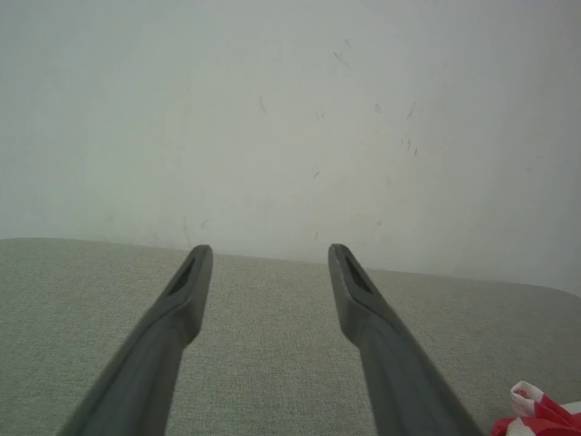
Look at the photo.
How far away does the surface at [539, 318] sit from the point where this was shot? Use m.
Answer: roughly 0.430 metres
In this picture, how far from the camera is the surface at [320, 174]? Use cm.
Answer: roughly 56.1 centimetres
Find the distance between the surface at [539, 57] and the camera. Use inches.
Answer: roughly 20.1 inches
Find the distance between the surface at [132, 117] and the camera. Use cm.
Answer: roughly 48.5 centimetres
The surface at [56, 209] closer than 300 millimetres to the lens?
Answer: no
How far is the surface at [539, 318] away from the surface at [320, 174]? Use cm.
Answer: roughly 40.2 centimetres
